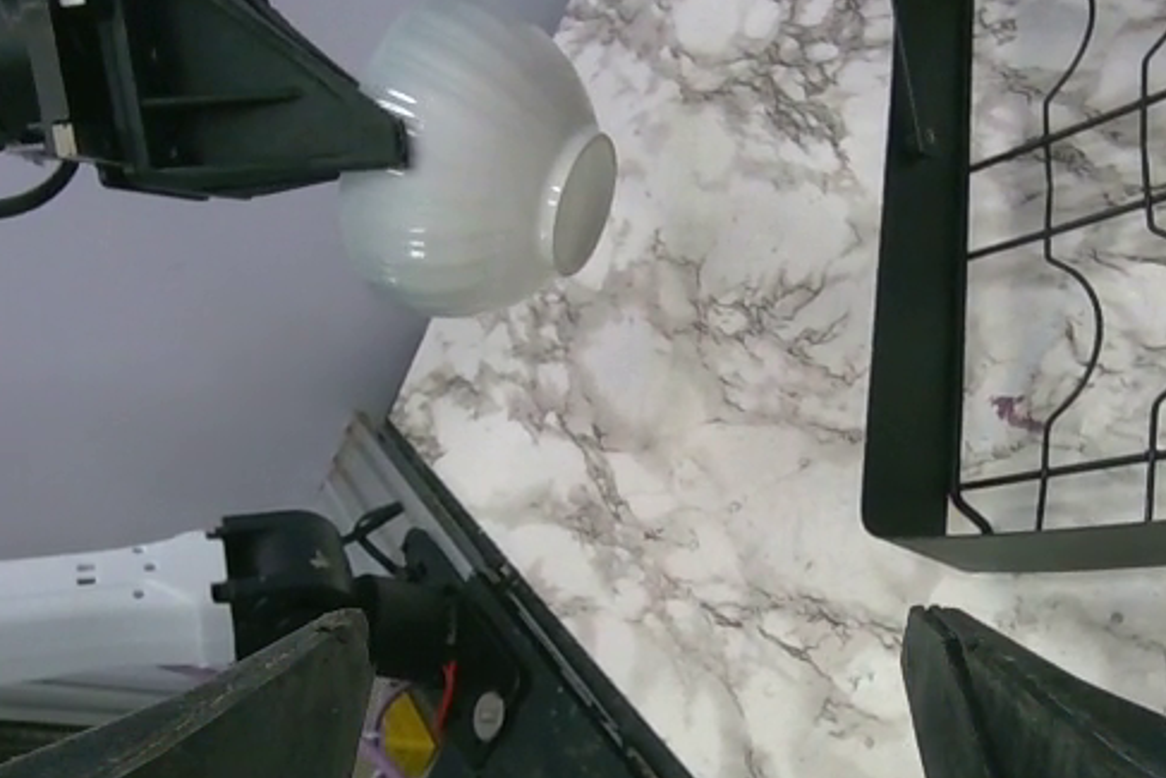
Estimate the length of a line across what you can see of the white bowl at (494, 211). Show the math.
Actual size ≈ 10.3 cm
Opposite edges: (448, 314), (514, 22)
Size in the image = √((514 - 448)² + (314 - 22)²) = 299 px
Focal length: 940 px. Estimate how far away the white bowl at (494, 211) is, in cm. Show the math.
Depth = focal length · actual size / size in the image = 940 · 10.3 / 299 = 32.4 cm
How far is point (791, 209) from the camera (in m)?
0.472
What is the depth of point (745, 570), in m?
0.438
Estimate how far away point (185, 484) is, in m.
0.774
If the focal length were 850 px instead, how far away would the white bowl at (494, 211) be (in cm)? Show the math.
Depth = focal length · actual size / size in the image = 850 · 10.3 / 299 = 29.3 cm
